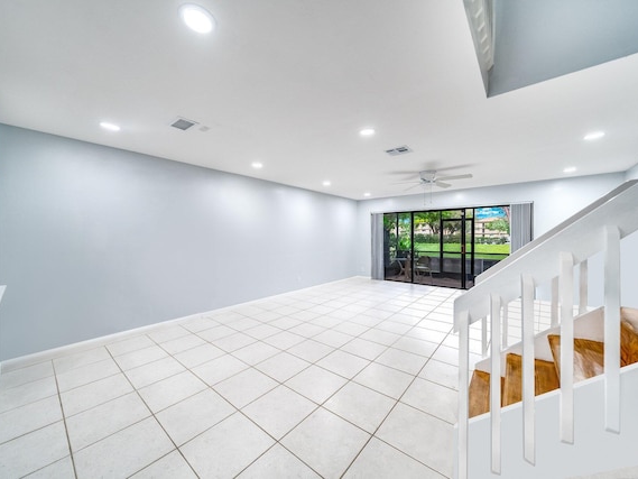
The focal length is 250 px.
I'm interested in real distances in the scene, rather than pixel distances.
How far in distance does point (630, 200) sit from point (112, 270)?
15.1ft

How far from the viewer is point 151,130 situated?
113 inches

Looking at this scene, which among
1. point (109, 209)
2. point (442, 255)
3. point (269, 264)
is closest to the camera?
point (109, 209)

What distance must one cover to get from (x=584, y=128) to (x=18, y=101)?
5.77 metres

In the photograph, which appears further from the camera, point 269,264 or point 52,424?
point 269,264

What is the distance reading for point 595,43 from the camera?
185 centimetres

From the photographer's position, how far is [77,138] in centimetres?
304

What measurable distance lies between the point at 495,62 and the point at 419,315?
3612mm

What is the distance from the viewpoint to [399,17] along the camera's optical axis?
1.44 metres

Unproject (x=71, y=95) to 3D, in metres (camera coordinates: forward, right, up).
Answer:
(2.15, -2.20, 1.27)

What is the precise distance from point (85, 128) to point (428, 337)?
496cm

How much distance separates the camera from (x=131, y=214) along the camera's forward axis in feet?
11.4

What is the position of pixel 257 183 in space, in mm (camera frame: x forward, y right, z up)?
(5224, -1305, 1173)

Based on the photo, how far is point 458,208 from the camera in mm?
6410

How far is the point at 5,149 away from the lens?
263cm

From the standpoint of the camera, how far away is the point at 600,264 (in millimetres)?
4871

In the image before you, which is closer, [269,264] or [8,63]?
[8,63]

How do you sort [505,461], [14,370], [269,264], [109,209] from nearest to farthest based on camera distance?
[505,461] < [14,370] < [109,209] < [269,264]

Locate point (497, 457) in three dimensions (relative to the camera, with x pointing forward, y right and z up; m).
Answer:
(1.14, 0.79, -0.96)

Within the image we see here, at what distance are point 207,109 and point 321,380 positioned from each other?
286 cm

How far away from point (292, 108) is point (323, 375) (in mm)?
2649

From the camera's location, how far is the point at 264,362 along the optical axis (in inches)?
109

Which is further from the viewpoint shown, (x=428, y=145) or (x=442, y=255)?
(x=442, y=255)
